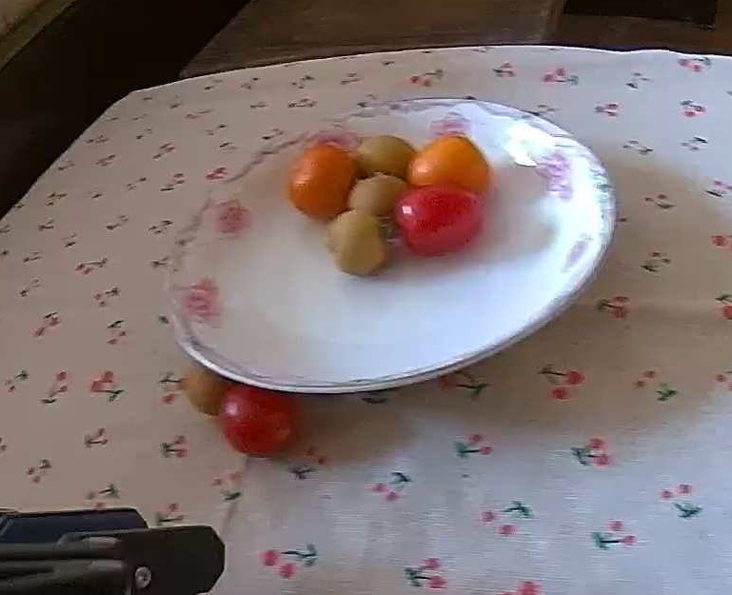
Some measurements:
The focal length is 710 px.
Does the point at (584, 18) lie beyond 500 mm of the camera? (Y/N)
Y
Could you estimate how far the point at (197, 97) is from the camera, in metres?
0.495 m
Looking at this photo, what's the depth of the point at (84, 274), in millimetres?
369 mm
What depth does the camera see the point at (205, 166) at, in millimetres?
421 mm
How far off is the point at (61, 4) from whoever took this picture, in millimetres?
550 mm
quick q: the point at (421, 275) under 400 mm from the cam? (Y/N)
Y
